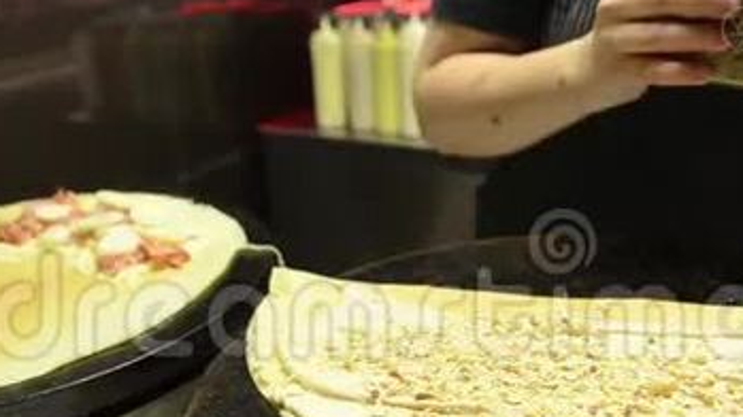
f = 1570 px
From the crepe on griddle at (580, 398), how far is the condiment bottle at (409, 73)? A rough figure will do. 109 cm
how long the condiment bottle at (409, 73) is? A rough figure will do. 16 cm
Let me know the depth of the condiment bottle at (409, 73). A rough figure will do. 209 cm
